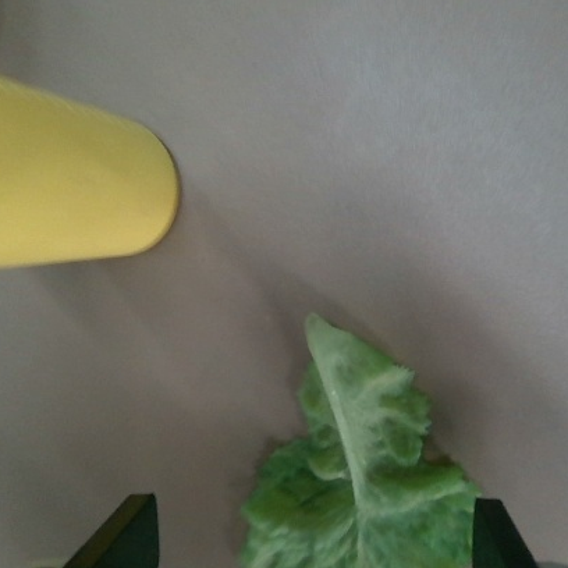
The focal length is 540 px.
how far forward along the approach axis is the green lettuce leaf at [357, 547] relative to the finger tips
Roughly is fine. About 8 centimeters.
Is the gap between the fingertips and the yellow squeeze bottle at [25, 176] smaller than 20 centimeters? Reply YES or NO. YES.
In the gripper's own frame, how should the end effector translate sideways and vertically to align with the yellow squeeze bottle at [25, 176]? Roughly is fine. Shift 9 centimeters left and 10 centimeters up.
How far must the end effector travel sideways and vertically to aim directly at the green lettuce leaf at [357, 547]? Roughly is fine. 1 centimeter right, 6 centimeters down.
